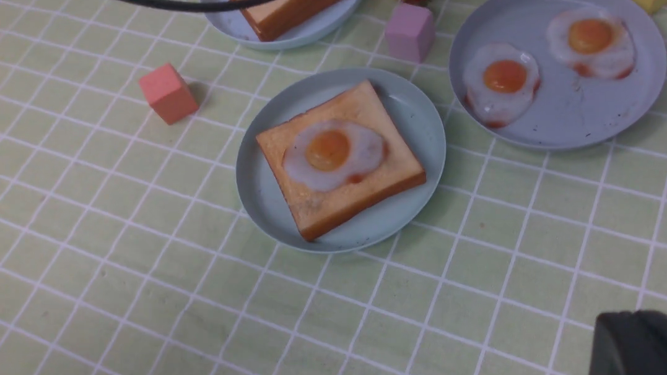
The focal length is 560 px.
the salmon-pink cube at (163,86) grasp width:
3.8cm
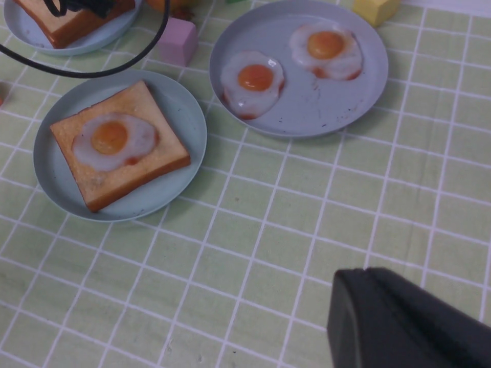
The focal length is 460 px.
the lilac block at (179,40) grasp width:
4.2cm
